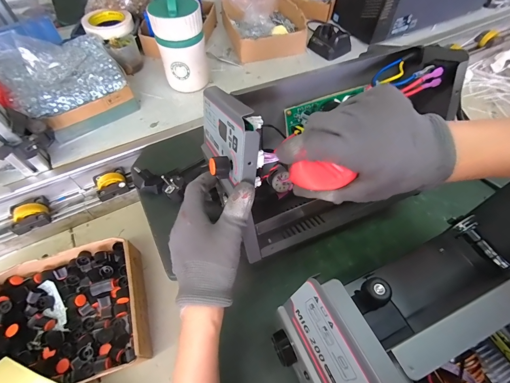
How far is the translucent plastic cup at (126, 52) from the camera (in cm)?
62.1
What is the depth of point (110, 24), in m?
0.611
